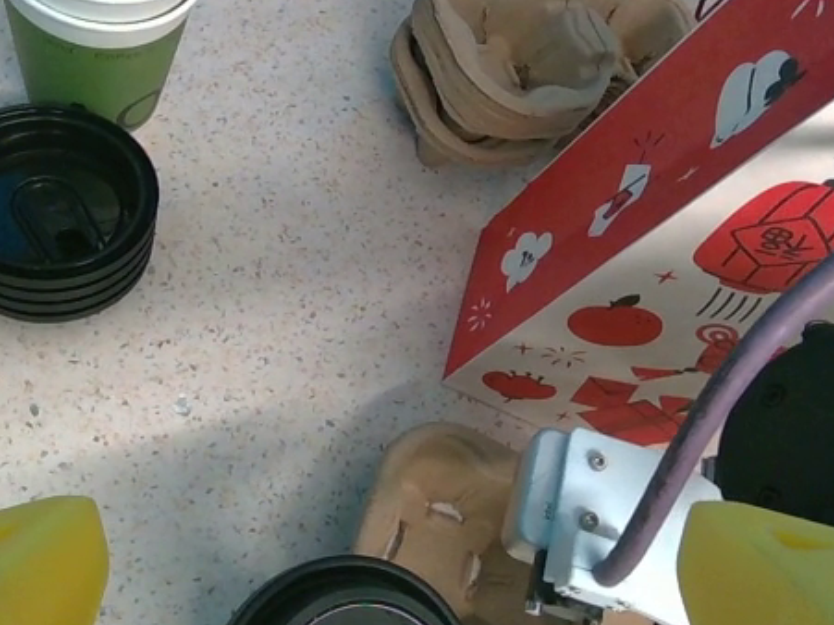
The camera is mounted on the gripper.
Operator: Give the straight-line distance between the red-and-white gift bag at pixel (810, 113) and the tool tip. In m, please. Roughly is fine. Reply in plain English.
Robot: Looks like 0.18 m.
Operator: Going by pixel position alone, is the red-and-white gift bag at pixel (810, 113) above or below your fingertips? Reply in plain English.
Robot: The red-and-white gift bag at pixel (810, 113) appears above the fingertips in the photo.
